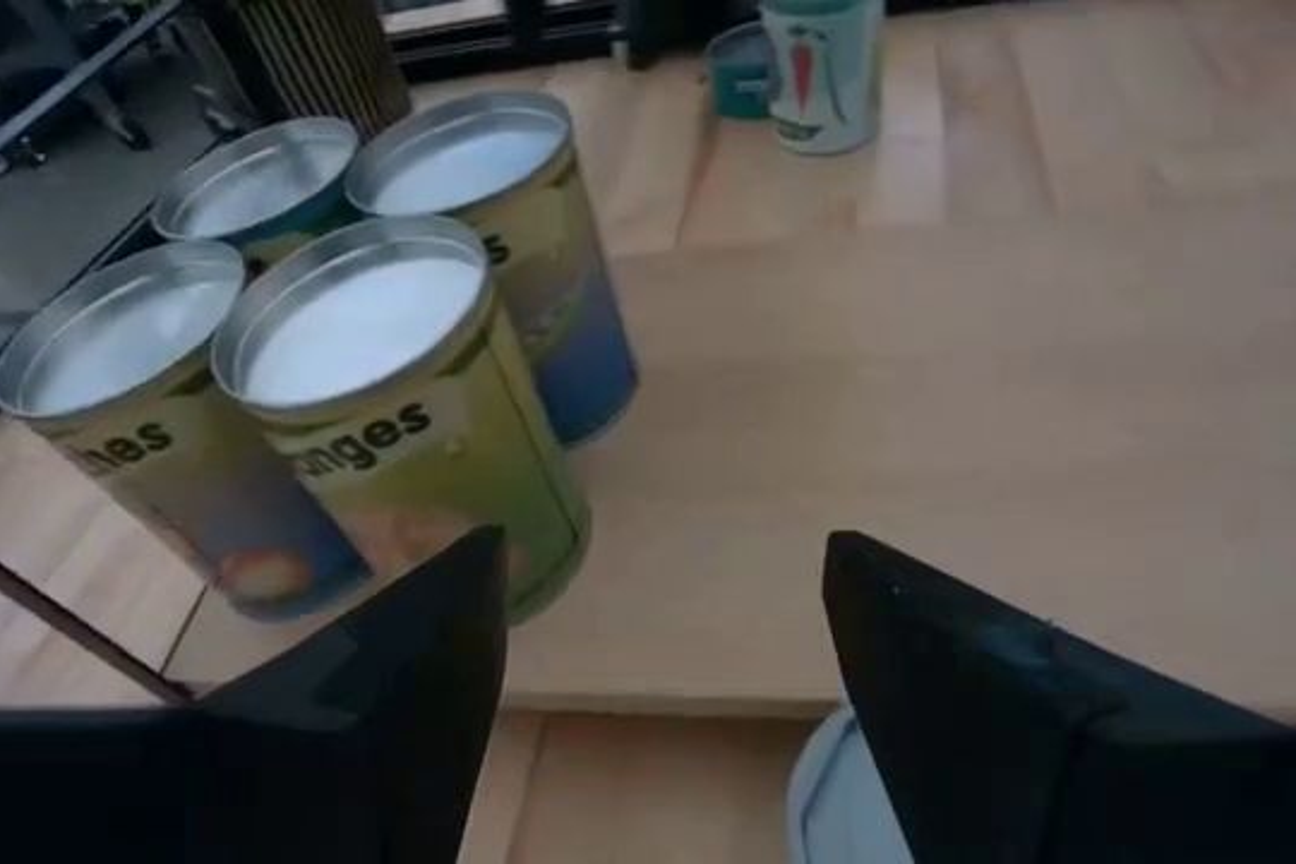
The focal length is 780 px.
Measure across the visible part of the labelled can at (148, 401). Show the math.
Actual span ~ 10.9 cm
Edge pixels: (95, 274), (233, 606)
Span in the image = sqrt((233 - 95)**2 + (606 - 274)**2) = 360 px
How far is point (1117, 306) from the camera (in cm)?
26.5
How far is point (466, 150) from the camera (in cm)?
23.2
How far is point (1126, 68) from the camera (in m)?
0.444
